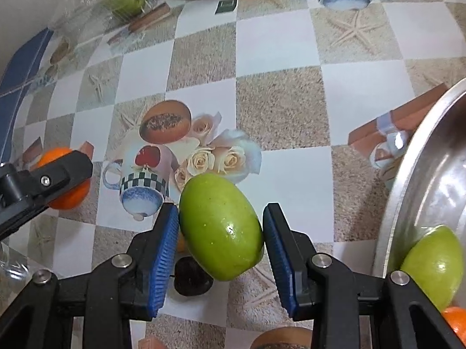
In this image, the depth of the steel bowl is roughly 4.7 inches.
The green fruit at pixel (220, 224) measures 1.3 inches across.
Of the tangerine at pixel (76, 195) and the green fruit at pixel (220, 224), the more distant from the viewpoint is the tangerine.
Between the steel bowl at pixel (447, 181) and the tangerine at pixel (76, 195), the distance is 8.8 inches.
